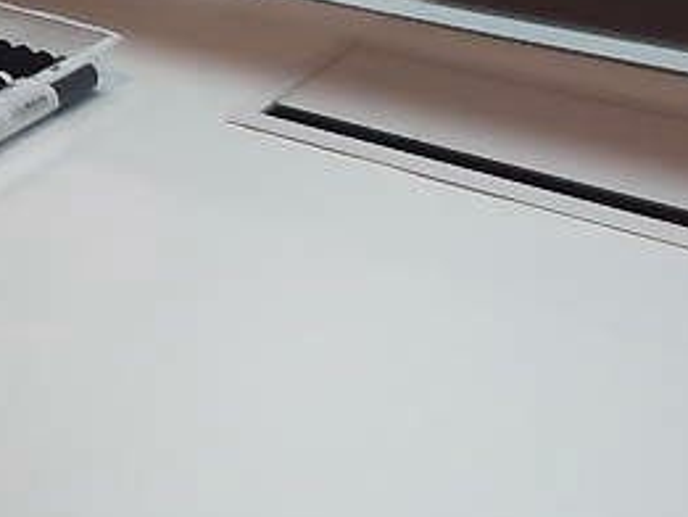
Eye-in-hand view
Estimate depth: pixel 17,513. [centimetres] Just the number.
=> 39.4
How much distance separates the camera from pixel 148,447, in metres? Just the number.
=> 0.418
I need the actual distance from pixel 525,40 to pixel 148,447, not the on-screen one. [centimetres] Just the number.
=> 37.1
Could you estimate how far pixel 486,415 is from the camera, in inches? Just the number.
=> 16.8
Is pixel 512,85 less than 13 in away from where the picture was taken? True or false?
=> false
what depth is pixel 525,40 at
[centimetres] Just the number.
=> 68.7
